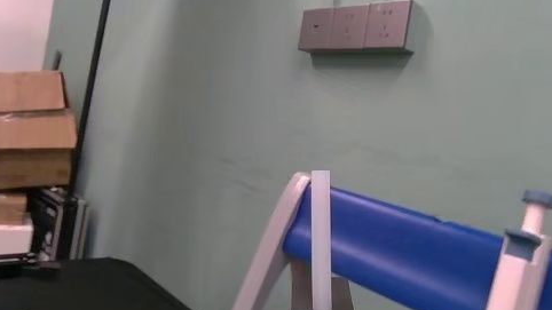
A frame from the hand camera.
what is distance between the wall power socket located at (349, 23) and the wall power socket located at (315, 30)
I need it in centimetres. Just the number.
9
